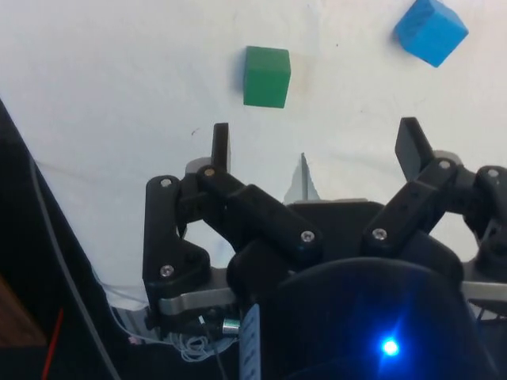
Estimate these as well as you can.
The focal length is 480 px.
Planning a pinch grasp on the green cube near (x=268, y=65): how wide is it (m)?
Around 0.050 m.
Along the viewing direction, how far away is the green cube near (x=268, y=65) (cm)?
Around 54.3 cm.
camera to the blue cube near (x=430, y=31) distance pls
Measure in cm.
Around 50.7 cm.
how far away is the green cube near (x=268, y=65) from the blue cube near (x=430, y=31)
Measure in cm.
Around 17.4 cm.
